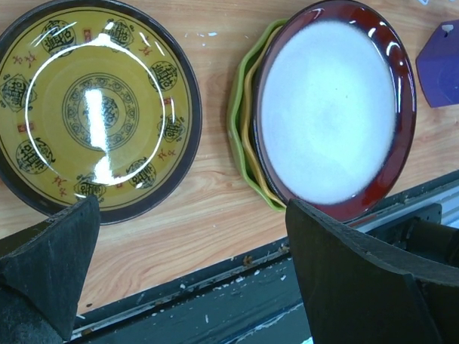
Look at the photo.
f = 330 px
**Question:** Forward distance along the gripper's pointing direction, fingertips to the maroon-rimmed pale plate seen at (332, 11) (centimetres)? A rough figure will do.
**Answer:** around 21 centimetres

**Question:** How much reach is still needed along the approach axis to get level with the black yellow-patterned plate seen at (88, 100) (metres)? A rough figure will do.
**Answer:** around 0.10 metres

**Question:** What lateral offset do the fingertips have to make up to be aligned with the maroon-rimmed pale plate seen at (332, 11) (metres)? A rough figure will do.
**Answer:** right by 0.12 metres

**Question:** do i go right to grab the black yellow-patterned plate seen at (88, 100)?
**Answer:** no

